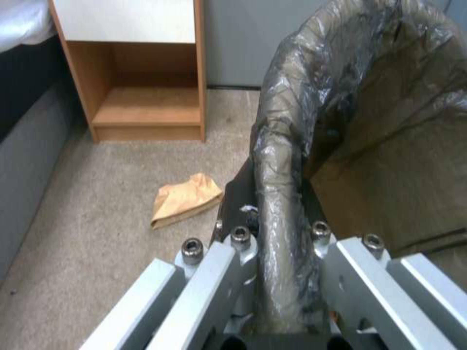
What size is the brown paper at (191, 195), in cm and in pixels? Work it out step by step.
Physical span ≈ 17.8 cm
Endpoints: (152, 210), (217, 186)
Apparent span = √((217 − 152)² + (210 − 186)²) = 69 px
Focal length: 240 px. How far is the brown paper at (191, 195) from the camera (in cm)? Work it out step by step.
Depth = focal length × physical span / apparent span = 240 × 17.8 / 69 = 61.9 cm
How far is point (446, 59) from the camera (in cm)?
15.5
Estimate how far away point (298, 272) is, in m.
0.095
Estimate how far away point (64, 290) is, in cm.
53.4
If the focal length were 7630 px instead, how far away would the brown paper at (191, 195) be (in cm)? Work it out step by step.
Depth = focal length × physical span / apparent span = 7630 × 17.8 / 69 = 1968.3 cm
